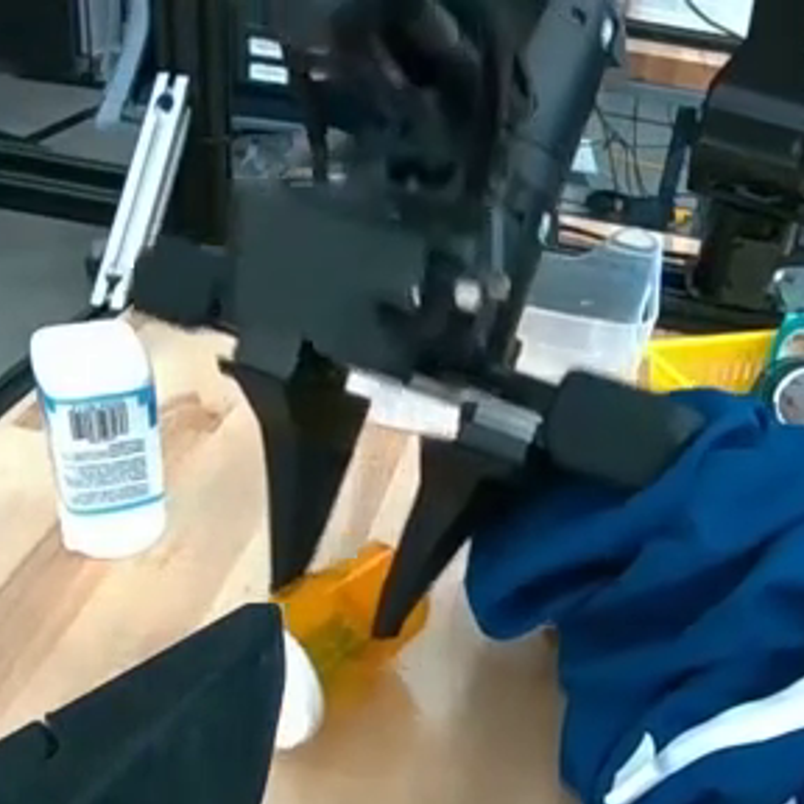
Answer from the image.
Input: For my lab report, what is the width of the small white labelled bottle near (90, 361) in centimeters? Number only.
Output: 3.6
Input: How long is it, the small white labelled bottle near (90, 361) in centimeters? Number only.
Output: 9.2
Input: depth from camera for the small white labelled bottle near (90, 361)
Give it in centimeters. Number only.
Output: 32.1
